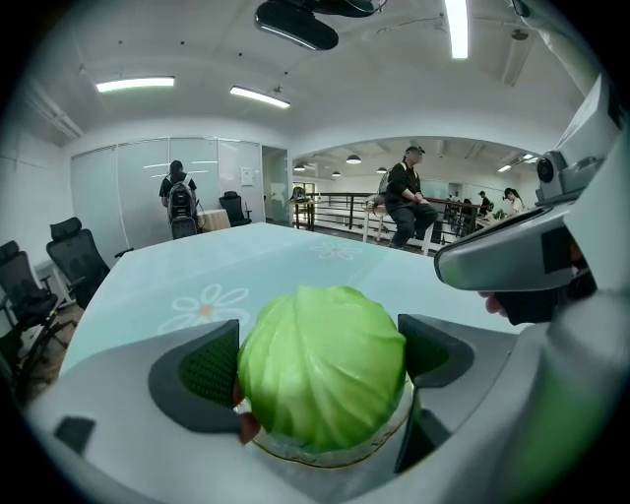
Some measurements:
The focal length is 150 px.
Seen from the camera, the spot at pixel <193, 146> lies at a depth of 6.5 feet.
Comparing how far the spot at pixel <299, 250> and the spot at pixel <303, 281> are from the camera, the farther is the spot at pixel <299, 250>.
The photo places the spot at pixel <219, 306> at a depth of 0.7 feet.
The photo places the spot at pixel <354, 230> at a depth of 10.6 feet.
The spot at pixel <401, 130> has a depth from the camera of 6.5 feet.
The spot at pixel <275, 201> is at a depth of 14.0 feet.
